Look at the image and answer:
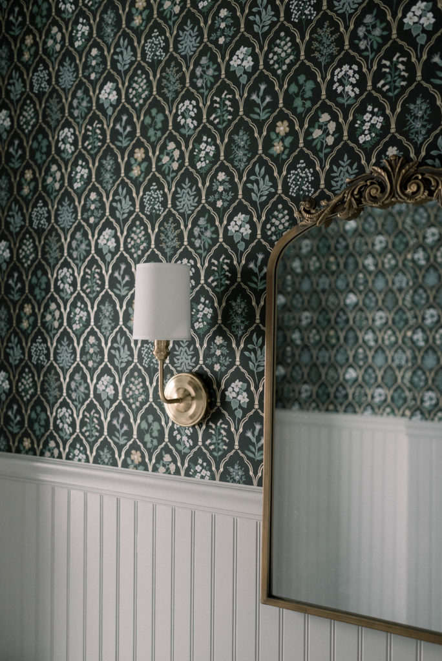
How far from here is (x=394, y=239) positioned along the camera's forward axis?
5.06 feet

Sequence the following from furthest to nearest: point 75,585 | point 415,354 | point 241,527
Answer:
point 75,585, point 241,527, point 415,354

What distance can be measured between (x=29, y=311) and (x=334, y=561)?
1346 mm

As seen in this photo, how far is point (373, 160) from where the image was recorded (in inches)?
63.2

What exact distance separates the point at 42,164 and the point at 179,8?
0.72 meters

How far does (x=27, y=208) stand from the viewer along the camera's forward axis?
228 centimetres

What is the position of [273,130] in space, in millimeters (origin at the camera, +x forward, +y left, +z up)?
(1762, -145, 557)

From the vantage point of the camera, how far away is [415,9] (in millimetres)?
1558

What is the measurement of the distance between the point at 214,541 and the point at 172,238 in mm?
913

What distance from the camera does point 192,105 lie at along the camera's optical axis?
1.92 metres

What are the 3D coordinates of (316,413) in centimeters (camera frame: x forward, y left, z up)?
(164, -25, -22)

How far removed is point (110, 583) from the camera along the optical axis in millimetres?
2057

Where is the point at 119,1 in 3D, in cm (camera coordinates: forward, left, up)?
(208, 33, 108)

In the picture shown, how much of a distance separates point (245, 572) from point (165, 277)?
2.82ft

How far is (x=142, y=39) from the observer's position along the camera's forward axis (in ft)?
6.63

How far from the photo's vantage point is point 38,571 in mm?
2229

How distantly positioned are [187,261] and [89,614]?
1.22 meters

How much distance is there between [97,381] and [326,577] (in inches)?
37.6

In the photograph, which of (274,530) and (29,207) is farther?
(29,207)

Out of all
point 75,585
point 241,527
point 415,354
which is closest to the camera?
point 415,354

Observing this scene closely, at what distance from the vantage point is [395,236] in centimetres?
154

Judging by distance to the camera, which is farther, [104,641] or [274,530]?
[104,641]

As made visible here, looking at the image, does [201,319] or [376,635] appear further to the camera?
[201,319]
